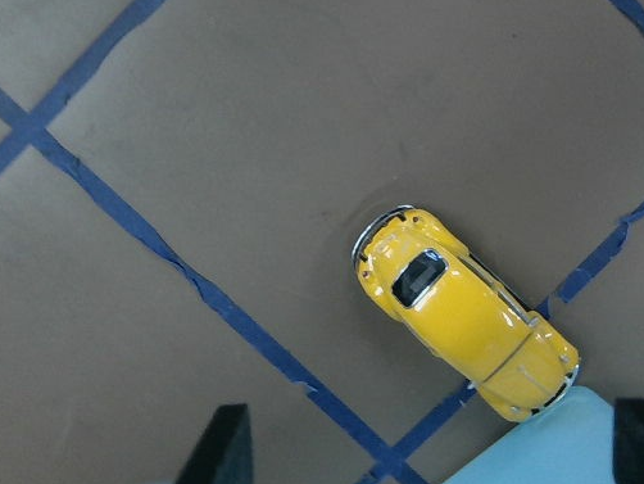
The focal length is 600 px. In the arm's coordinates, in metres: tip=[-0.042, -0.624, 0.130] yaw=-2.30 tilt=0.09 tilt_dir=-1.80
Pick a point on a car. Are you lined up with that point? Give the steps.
Car: pixel (420, 274)
Spot straight below the gripper: (392, 315)
Gap right in the image ≈ 0.012 m
Gap up in the image ≈ 0.018 m
Image right, in the arm's axes = (cos(yaw), sin(yaw)) = (cos(-2.30), sin(-2.30)) = (-0.666, -0.746)
Image up, in the arm's axes = (-sin(yaw), cos(yaw)) = (0.746, -0.666)
Move = gap right * image right + gap up * image up = 0.012 * (-0.666, -0.746) + 0.018 * (0.746, -0.666) = (0.005, -0.021) m
New position = tip + move = (-0.042, -0.624) + (0.005, -0.021) = (-0.037, -0.645) m
Length of the move = sqrt(0.005^2 + (-0.021)^2) = 0.022 m
Lined up (within 0.02 m)? 0.022 >= 0.02, so no
